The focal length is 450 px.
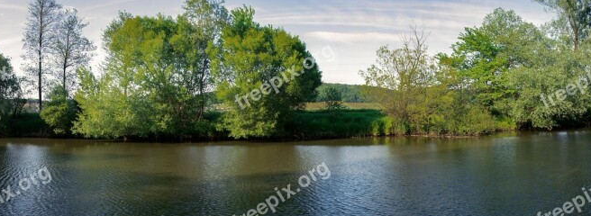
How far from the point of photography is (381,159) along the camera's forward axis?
22559 millimetres

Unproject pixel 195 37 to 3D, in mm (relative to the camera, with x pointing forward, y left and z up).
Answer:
(36867, 8232, 5800)

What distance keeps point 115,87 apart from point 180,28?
720cm

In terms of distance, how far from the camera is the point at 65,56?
43514mm

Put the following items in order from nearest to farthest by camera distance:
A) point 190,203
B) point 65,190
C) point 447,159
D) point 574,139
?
point 190,203
point 65,190
point 447,159
point 574,139

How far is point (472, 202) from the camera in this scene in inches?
510

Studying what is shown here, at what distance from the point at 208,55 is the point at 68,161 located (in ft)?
51.4

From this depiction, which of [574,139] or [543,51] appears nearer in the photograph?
[574,139]

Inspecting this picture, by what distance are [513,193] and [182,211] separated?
10068 millimetres

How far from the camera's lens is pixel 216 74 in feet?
115

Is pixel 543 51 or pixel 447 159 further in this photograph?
pixel 543 51

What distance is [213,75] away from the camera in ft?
117

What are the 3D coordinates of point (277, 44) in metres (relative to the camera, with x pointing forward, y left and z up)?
(34.59, 1.42, 4.91)

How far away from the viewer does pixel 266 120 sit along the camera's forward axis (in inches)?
1324

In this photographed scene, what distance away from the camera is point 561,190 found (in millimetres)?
14110

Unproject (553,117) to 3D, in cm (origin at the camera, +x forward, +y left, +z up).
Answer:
(4042, -2372, -87)

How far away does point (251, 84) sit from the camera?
33.2 m

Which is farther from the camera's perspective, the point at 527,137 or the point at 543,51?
the point at 543,51

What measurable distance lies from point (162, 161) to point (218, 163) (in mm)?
3152

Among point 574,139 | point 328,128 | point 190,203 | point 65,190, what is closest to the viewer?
point 190,203

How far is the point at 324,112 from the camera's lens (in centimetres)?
4331

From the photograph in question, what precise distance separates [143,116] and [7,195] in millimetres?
18709

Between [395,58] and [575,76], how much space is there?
18.0m
